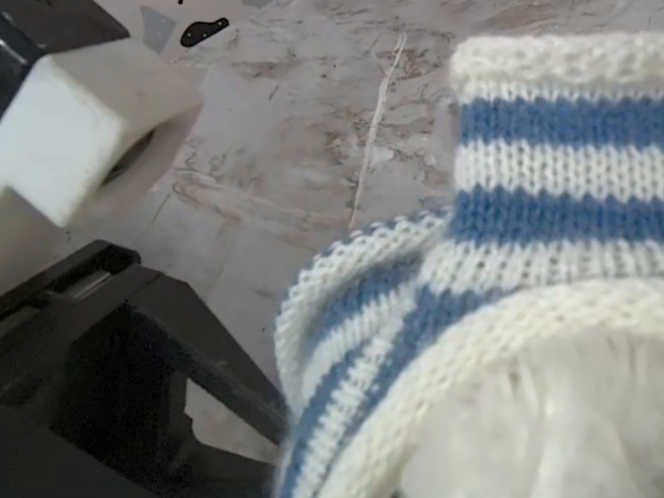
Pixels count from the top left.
Q: When you look at this picture and think about how far things are from the camera, which would you say is nearer, point x=80, y=443 or point x=31, y=166?
(A) point x=80, y=443
(B) point x=31, y=166
A: (B) point x=31, y=166
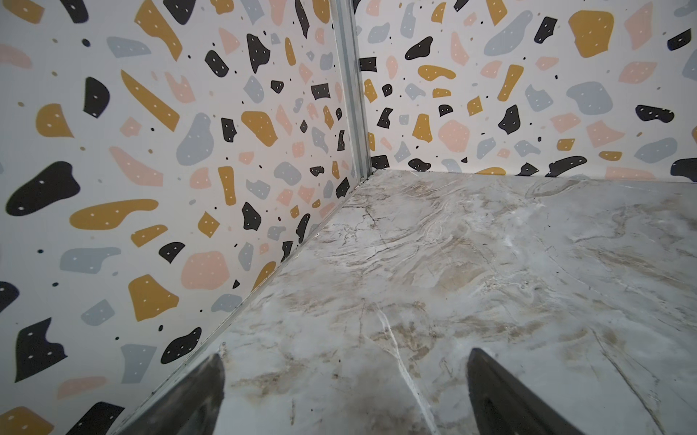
Q: When you look at this picture and think about how far things are from the camera, which would you say is nearer, point x=336, y=49 or point x=458, y=20?
(A) point x=336, y=49
(B) point x=458, y=20
A: (B) point x=458, y=20
